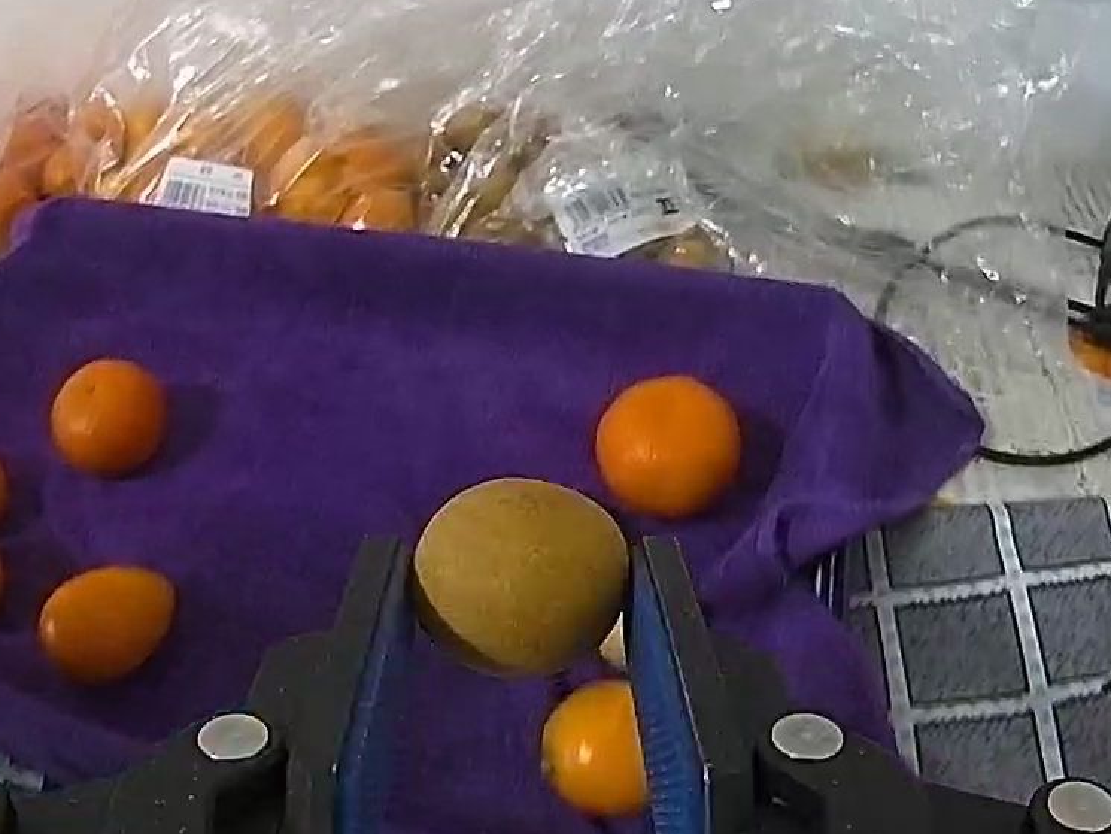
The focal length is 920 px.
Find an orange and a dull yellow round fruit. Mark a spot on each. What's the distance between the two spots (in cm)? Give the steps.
Orange: pixel (670, 442), depth ≈ 25.3 cm
Dull yellow round fruit: pixel (521, 569), depth ≈ 10.9 cm
Difference across the image ≈ 4.2 cm
Depth difference = 25.3 - 10.9 = 14.4 cm
Total distance = √(difference across the image² + depth difference²) = √(4.2² + 14.4²) = 15.0 cm
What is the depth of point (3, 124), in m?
0.401
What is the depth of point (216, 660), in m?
0.240
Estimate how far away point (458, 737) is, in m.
0.221
